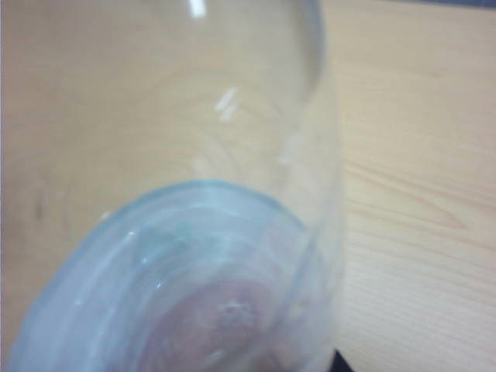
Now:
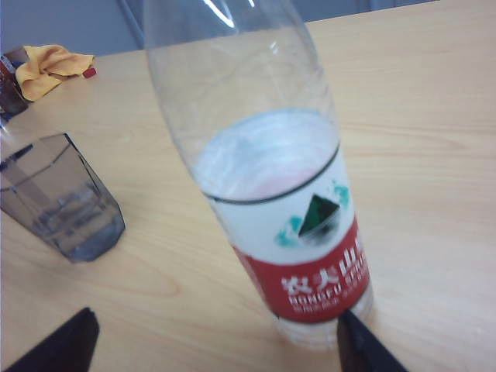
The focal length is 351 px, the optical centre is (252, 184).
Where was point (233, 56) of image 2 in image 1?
moved
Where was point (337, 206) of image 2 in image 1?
out of view
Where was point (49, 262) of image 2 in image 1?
out of view
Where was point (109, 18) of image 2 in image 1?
out of view
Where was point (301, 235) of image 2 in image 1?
out of view
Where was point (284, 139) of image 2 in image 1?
moved
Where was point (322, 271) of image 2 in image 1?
out of view
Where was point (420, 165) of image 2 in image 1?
[409, 242]
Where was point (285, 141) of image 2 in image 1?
moved
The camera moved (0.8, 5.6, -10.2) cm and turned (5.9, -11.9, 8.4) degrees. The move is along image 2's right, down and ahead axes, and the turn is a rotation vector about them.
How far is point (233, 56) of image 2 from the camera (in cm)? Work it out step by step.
Match in image 1: it moved, so can't triangulate
Depth ≈ 10.7 cm
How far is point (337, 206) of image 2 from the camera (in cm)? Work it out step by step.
Match in image 1: out of view, so can't triangulate
Depth ≈ 13.9 cm
